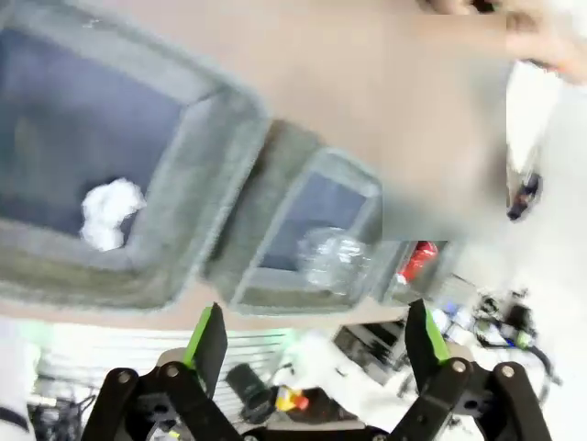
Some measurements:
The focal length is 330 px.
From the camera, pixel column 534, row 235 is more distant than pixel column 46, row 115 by 2531 mm.
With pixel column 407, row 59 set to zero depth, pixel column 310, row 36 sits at -114 mm.
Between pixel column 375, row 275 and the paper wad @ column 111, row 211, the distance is 423 mm.
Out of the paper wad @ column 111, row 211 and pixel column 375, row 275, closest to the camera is the paper wad @ column 111, row 211.
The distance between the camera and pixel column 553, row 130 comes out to 2135 mm.
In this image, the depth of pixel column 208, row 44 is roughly 285 mm.
